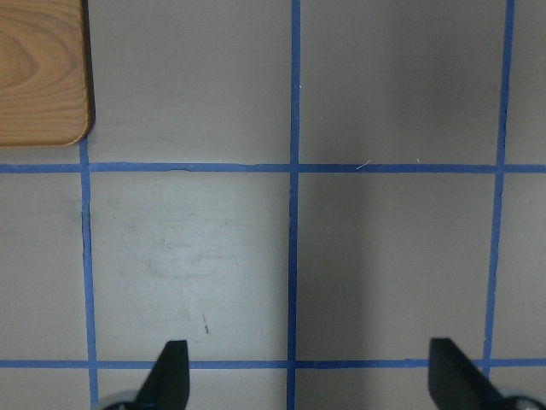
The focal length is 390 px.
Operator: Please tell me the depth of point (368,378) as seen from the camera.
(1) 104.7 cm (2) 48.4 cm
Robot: (2)
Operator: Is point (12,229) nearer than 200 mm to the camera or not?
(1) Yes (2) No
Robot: (2)
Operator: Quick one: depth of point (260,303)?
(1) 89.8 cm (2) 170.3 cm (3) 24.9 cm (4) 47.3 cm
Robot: (4)
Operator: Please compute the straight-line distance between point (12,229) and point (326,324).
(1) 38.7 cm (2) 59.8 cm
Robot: (1)
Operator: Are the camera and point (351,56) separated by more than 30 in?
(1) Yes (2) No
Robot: (2)
